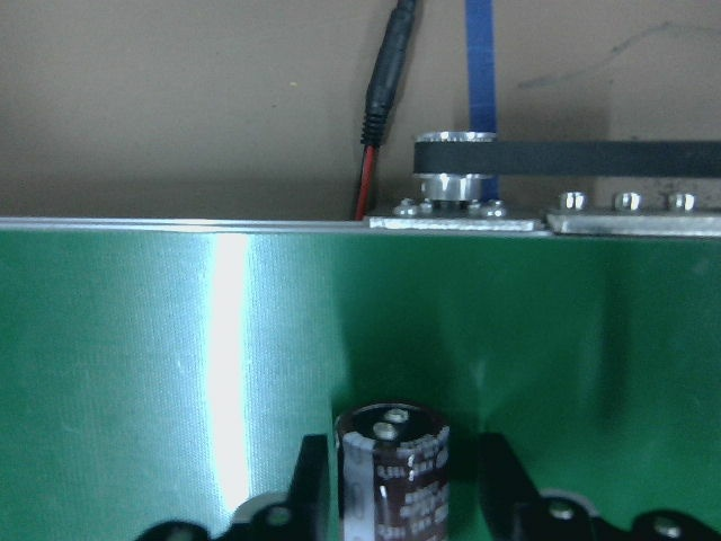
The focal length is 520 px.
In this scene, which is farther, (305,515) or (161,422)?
(161,422)

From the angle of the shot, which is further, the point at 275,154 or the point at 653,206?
the point at 275,154

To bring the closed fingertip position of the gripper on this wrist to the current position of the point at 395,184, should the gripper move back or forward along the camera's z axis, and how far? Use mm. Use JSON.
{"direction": "forward", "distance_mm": 51}

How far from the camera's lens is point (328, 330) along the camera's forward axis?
0.16 metres

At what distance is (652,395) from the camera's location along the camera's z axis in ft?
0.47

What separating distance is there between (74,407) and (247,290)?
7.6 cm

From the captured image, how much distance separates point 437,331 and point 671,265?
6.4cm

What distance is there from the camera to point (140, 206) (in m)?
0.23

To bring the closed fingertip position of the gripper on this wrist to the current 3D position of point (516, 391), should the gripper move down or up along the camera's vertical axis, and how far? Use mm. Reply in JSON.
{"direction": "up", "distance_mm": 24}

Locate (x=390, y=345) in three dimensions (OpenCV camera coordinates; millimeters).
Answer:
(7, 23, 153)

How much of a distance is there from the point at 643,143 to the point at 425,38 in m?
0.10

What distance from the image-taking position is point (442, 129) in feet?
0.67

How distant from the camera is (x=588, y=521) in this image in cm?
10.7

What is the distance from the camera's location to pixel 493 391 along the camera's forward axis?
0.15 m

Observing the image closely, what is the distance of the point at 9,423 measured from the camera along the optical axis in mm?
180

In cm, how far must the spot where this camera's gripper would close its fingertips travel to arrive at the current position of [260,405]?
4.8

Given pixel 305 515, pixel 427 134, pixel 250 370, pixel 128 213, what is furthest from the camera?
pixel 128 213

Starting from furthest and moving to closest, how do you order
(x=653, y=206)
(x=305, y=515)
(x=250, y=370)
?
(x=250, y=370) → (x=653, y=206) → (x=305, y=515)

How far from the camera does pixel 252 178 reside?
22.0 centimetres

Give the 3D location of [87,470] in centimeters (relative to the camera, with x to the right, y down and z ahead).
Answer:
(-9.6, 7.0, 17.8)

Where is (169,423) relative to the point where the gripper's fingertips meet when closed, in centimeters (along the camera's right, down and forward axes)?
(-7.5, -0.9, 1.0)

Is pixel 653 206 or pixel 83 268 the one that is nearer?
pixel 653 206

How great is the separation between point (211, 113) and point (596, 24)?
153 millimetres

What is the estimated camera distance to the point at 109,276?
0.16 meters

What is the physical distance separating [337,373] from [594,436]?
0.08 meters

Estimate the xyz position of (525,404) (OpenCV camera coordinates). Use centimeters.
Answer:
(4.6, 4.0, 15.1)
